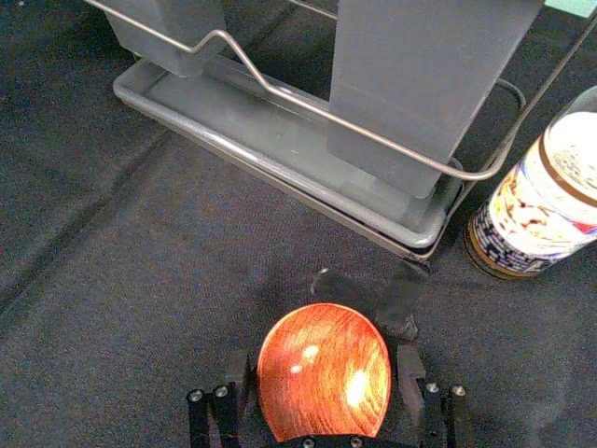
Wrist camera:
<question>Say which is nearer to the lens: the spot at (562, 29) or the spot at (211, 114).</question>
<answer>the spot at (211, 114)</answer>
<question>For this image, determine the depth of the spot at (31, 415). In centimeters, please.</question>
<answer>18.3 centimeters</answer>
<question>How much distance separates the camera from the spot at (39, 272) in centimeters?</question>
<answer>21.2 centimeters</answer>
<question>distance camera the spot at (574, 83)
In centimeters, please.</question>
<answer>27.5 centimeters</answer>
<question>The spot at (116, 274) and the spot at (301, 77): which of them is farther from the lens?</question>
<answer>the spot at (301, 77)</answer>
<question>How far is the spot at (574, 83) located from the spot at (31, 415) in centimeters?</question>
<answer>40.8 centimeters</answer>
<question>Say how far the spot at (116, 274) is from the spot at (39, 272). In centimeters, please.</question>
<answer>4.5 centimeters</answer>
